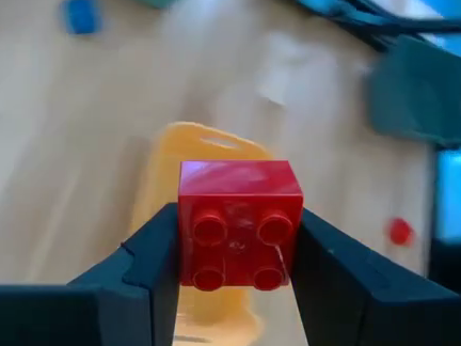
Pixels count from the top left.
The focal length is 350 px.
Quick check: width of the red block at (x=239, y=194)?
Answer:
3.0 cm.
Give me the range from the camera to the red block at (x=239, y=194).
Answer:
8.7 cm.
